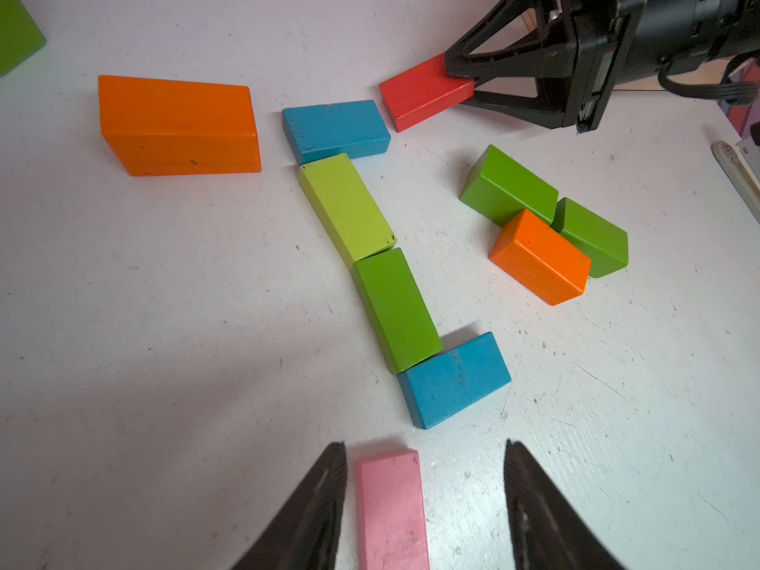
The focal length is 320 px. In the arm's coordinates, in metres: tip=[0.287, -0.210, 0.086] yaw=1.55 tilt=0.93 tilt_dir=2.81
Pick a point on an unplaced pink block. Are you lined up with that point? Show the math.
Unplaced pink block: pixel (392, 508)
Where the gripper would land, going straight down: (366, 445)
Error right in the picture: about 0.010 m
Error up in the picture: about -0.024 m
Picture right, in the arm's axes = (cos(yaw), sin(yaw)) = (cos(1.55), sin(1.55)) = (0.021, 1.000)
Picture up, in the arm's axes = (-sin(yaw), cos(yaw)) = (-1.000, 0.021)
Move = error right * picture right + error up * picture up = 0.010 * (0.021, 1.000) + (-0.024) * (-1.000, 0.021) = (0.024, 0.009) m
Target = tip + move = (0.287, -0.210) + (0.024, 0.009) = (0.311, -0.201) m
Length of the move = sqrt(0.024^2 + 0.009^2) = 0.026 m
Lined up (within 0.02 m)? 0.026 >= 0.02, so no
